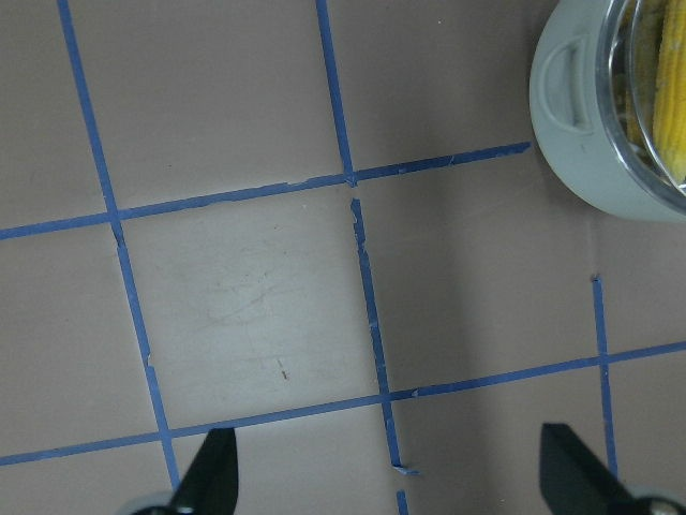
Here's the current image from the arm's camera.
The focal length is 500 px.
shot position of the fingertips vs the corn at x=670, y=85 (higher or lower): lower
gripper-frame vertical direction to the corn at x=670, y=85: up
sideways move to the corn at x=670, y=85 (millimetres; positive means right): 231
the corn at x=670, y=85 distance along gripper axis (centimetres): 22.6
